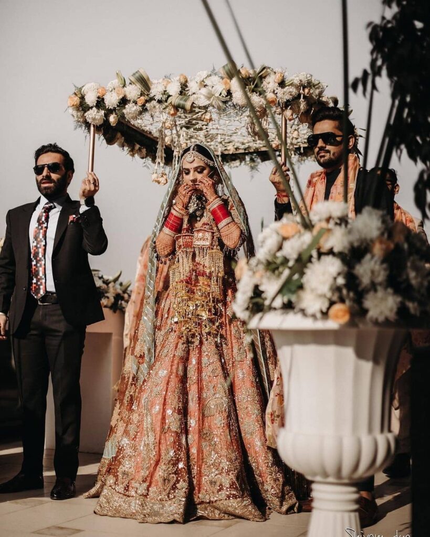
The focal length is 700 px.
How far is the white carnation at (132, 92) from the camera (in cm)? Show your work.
Edge pixels: (132, 84), (132, 101)
True span ≈ 11.2 cm
Span in pixels = 101 − 84 = 17 px
Distance from the camera = focal length × true span ÷ span in pixels = 700 × 11.2 ÷ 17 = 461.2 cm
